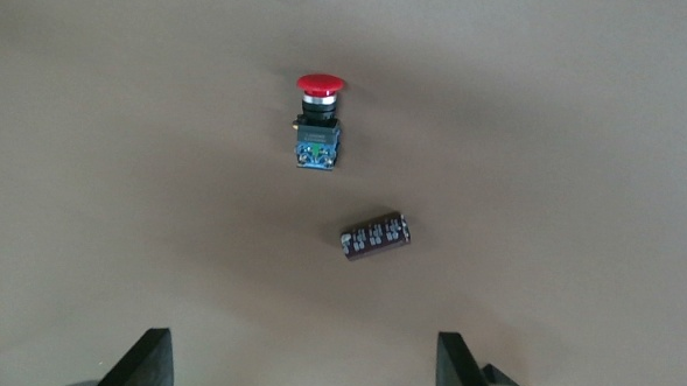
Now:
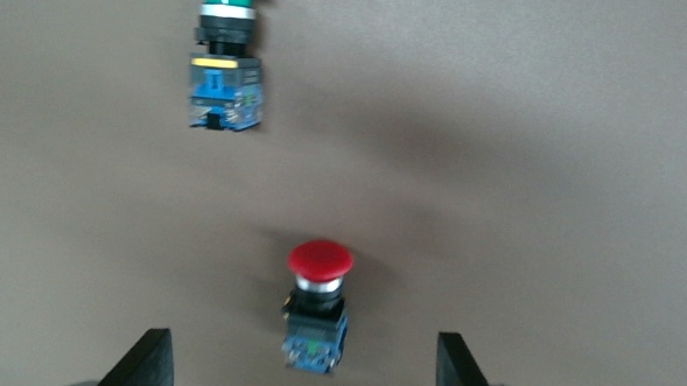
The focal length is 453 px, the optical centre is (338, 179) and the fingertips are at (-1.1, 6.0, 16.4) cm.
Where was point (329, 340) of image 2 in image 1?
[328, 142]
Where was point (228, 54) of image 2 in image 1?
out of view
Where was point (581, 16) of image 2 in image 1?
out of view
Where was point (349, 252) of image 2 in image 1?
[342, 80]
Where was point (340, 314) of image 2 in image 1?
[335, 124]
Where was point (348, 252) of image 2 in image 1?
[341, 80]
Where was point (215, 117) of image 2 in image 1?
out of view
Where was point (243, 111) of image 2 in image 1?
out of view
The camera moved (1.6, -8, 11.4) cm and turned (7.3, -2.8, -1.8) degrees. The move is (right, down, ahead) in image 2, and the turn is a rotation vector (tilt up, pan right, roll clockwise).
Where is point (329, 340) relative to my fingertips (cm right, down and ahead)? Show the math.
Same point in image 1: (328, 142)
Lens distortion: small
Corrected for the turn = (328, 142) rotated by (-7.3, 2.8, 1.8) degrees = (350, 200)
Disparity in y = 200 - 340 = -140 px
Pixels from centre = 200 - 179 = 21 px
Depth = (focal length · move down - pixels from centre · move ahead) / disparity = (453 · (-8) - 21 · 11.4) / (-140) = (-3624 - 239.4) / (-140) = -3863.4 / (-140) = 27.6 cm
Right of the camera = (x - centre x) · depth / focal length = (329 - 338) · 27.6 / 453 = -0.5 cm
Down from the camera = (y - centre y) · depth / focal length = (340 - 179) · 27.6 / 453 = 9.8 cm
Offset = (right, down, depth) - fingertips = (-0.5, 9.8, 27.6) - (-1.1, 6.0, 16.4) = (0.6, 3.8, 11.2) cm
Between the fingers? no
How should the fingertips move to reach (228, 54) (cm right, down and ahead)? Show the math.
Same point in image 1: out of view, so can't triangulate
Estimated depth ≈ 24.0 cm
Right of the camera = (x - centre x) · depth / focal length = (228 - 338) · 24.0 / 453 = -5.8 cm
Down from the camera = (y - centre y) · depth / focal length = (54 - 179) · 24.0 / 453 = -6.6 cm
Offset = (right, down, depth) - fingertips = (-5.8, -6.6, 24.0) - (-1.1, 6.0, 16.4) = (-4.7, -12.6, 7.6) cm
Between the fingers? no
